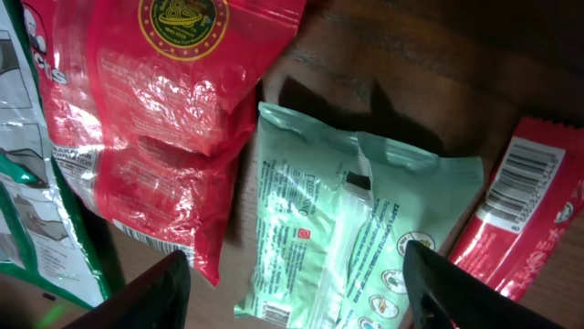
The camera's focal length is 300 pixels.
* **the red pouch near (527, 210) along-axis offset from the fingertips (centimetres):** 1.6
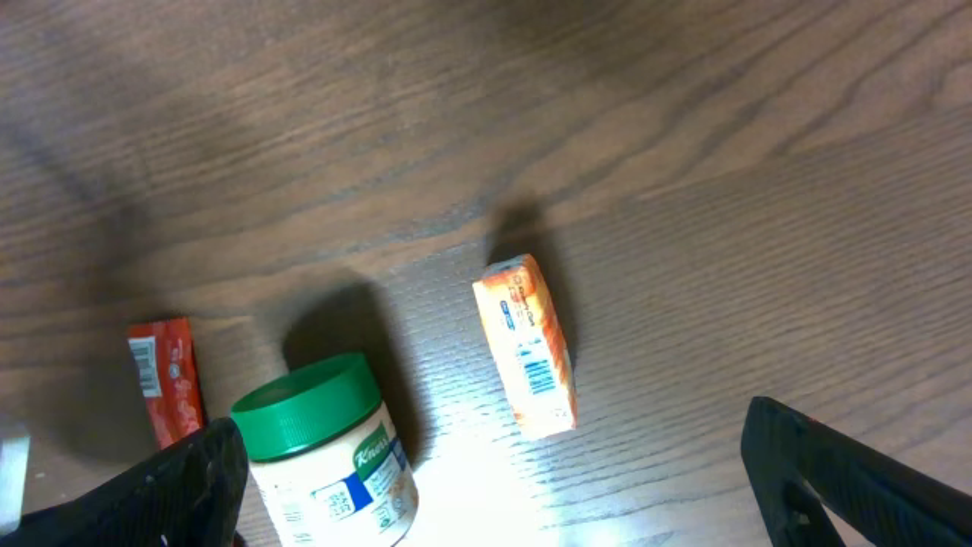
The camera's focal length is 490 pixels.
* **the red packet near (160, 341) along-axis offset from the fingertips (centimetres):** 15.3
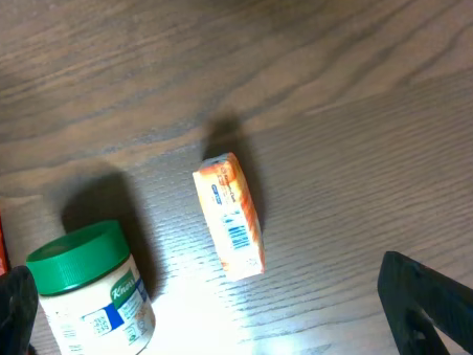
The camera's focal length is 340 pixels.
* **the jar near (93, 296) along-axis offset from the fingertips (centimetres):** 8.3
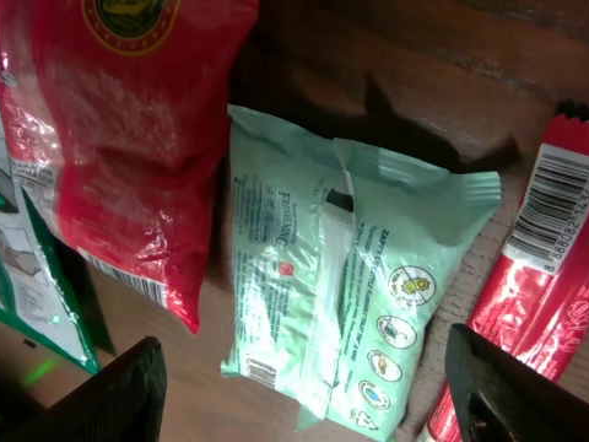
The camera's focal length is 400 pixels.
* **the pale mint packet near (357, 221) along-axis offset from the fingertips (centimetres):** 3.1
